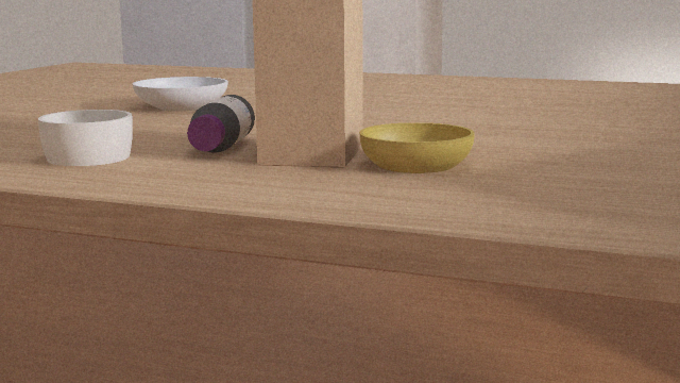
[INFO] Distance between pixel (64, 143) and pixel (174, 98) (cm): 28.1 centimetres
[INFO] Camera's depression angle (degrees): 14 degrees
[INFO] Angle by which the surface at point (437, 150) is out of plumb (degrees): 10 degrees
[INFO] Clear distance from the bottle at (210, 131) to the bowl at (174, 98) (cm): 16.2 centimetres
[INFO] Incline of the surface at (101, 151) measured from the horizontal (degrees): 80 degrees
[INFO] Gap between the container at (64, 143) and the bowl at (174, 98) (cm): 20.0 centimetres
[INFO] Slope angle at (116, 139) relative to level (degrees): 85 degrees
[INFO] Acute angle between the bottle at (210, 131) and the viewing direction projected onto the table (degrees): 9 degrees
